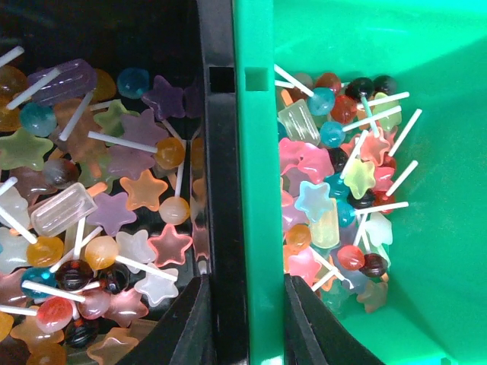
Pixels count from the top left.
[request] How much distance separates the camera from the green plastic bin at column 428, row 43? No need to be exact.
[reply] About 137mm
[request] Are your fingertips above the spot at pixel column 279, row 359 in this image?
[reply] Yes
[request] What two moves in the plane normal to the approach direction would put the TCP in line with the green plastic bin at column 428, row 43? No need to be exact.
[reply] 84mm right / 74mm up
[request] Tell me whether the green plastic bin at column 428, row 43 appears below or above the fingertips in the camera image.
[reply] Above
